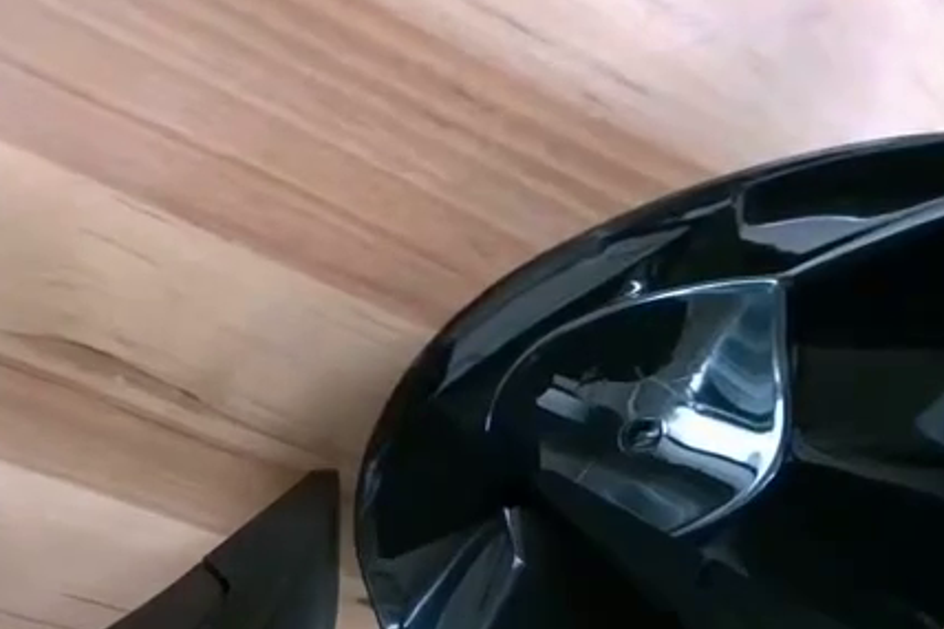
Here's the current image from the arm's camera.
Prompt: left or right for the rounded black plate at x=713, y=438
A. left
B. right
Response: B

